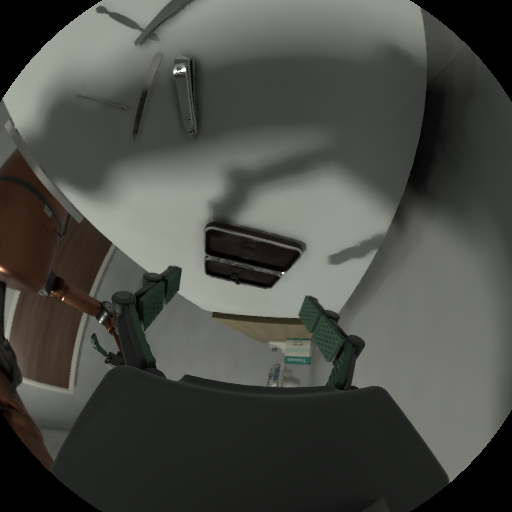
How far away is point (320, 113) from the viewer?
0.250 ft

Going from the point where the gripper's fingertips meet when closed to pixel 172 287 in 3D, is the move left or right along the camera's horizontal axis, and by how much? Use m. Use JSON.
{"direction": "left", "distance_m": 0.059}

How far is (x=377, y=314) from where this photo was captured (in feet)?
0.763

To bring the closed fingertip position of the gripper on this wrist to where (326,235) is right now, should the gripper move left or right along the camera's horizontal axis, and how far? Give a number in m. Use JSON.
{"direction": "right", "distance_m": 0.082}

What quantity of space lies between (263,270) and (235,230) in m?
0.076

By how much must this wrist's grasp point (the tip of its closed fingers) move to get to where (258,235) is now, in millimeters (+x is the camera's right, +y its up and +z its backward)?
(15, 58, -8)

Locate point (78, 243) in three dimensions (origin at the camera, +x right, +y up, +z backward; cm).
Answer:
(-189.2, 13.3, -124.9)

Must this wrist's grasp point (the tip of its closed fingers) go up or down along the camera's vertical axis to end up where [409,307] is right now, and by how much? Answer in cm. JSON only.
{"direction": "down", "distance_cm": 1.8}

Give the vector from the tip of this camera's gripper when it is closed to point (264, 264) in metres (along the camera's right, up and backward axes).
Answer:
(0.023, 0.028, -0.062)

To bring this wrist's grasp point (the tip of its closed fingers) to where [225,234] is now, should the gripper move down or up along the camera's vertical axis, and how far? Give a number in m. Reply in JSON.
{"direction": "up", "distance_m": 0.061}

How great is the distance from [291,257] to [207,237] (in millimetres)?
99

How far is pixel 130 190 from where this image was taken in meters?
0.143

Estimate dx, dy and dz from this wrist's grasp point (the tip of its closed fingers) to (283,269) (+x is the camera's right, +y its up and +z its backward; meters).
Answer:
(0.047, 0.021, -0.061)

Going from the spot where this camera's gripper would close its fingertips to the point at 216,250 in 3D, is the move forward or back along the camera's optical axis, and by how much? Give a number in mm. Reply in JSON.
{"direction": "forward", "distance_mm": 51}

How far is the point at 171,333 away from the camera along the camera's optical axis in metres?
1.740

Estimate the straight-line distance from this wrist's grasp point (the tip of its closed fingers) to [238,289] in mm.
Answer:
168

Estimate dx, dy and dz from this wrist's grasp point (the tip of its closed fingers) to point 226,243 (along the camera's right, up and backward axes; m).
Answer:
(-0.021, 0.053, -0.035)

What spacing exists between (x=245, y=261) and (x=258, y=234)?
0.058m

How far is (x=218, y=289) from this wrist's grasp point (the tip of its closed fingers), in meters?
0.194

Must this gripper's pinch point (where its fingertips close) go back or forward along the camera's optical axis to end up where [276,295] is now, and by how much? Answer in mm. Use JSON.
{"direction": "forward", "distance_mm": 166}
